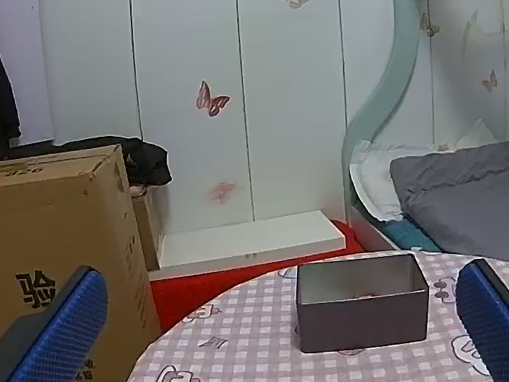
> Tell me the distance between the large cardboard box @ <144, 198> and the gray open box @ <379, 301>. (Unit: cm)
103.5 cm
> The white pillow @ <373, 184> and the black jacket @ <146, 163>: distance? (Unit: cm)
80.5 cm
